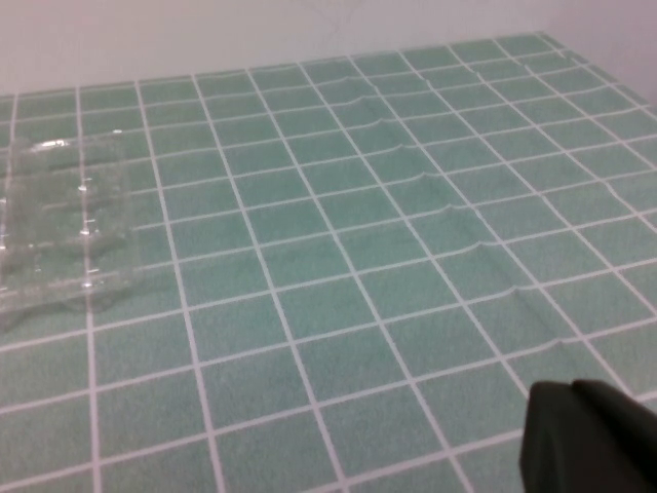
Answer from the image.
Q1. Depth to the surface at column 550, row 361, please. [cm] No need to be exact.
A1. around 34 centimetres

Q2. whats closer to the camera the surface at column 586, row 150 or the surface at column 639, row 244
A2. the surface at column 639, row 244

Q3. Give me the depth of the surface at column 18, row 190. [cm] No need to be exact.
A3. around 43 centimetres

Q4. From where this photo was taken, how far away is the surface at column 178, row 476? [cm] No need to be exact.
A4. around 28 centimetres

